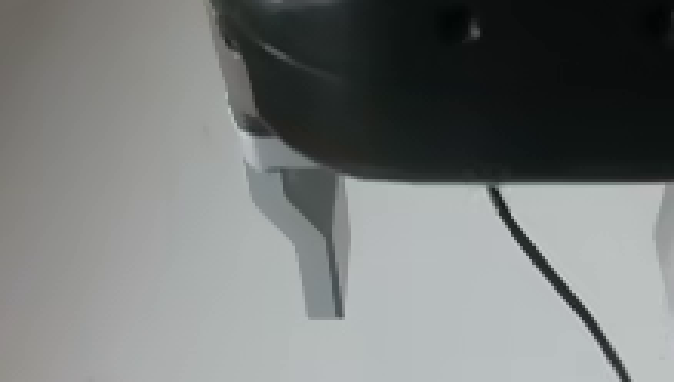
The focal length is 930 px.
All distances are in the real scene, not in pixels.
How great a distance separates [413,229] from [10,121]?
0.810 meters

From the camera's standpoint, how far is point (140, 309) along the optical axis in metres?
1.359

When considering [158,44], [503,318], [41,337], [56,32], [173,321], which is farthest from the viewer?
[56,32]

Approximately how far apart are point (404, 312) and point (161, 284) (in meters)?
0.386

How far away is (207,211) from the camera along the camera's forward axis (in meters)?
1.396

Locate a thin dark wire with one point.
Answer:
[580, 312]

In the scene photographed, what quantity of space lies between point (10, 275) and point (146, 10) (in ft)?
1.633

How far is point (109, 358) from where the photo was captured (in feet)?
4.390

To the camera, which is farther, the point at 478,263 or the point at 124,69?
the point at 124,69

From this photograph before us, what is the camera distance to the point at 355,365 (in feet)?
3.835

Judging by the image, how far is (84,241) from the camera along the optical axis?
1.471 meters

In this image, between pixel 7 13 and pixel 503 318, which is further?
pixel 7 13

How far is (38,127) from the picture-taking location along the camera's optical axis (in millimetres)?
1641

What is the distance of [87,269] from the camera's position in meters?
1.438

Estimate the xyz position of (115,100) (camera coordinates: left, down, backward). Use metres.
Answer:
(0.359, -0.146, -1.597)

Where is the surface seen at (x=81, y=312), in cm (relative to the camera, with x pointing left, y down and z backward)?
(37.0, 17.9, -140.3)

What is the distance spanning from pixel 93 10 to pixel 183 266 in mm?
588

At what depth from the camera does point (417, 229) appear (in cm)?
122.4
